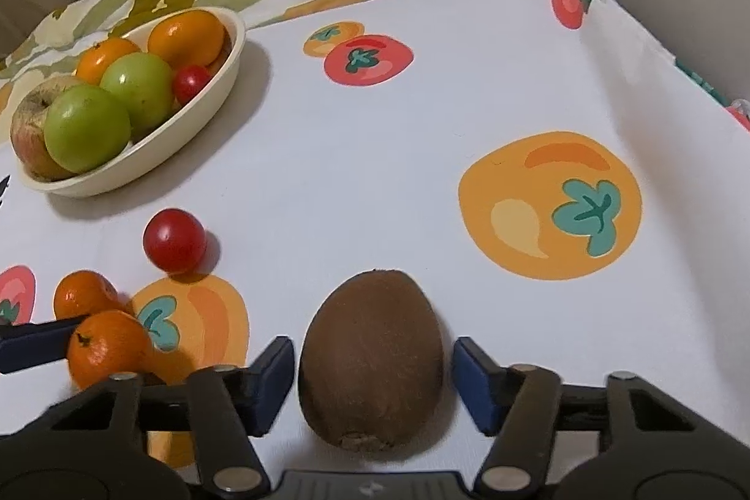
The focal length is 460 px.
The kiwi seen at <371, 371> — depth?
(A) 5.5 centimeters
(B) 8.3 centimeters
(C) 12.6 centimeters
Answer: (C)
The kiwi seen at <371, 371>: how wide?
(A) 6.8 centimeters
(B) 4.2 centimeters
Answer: (B)
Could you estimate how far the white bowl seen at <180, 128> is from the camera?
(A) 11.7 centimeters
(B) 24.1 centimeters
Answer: (B)
